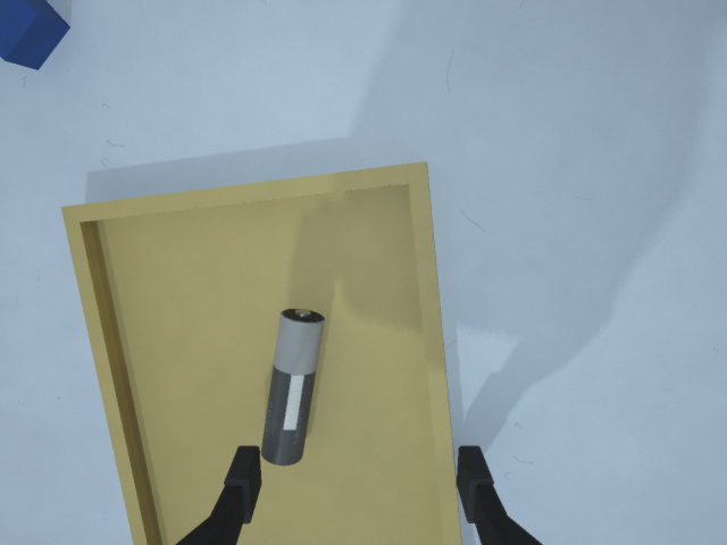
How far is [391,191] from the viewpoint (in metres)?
0.151

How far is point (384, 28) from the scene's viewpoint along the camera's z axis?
0.146 m

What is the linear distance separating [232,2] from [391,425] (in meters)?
0.146

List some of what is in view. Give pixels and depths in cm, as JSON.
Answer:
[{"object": "tray", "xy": [215, 346], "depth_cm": 17.0}, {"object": "block", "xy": [30, 32], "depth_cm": 15.0}, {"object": "battery", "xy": [292, 385], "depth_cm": 15.3}]

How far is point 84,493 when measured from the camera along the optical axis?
0.194m

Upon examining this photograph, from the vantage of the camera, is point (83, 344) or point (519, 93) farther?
point (83, 344)

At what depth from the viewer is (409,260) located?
154 mm

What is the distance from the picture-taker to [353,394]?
0.165 m

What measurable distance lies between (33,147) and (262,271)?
3.67 inches

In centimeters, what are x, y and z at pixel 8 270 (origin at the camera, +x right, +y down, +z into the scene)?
(-13.2, -0.1, 18.1)

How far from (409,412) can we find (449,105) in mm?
100

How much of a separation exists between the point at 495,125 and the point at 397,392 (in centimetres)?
9.1

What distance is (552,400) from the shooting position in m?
0.159

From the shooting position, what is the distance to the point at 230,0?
15.1cm

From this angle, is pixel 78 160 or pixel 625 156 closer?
pixel 625 156

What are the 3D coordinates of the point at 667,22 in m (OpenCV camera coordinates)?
(0.084, -0.069, 0.135)

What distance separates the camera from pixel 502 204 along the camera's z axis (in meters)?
0.150
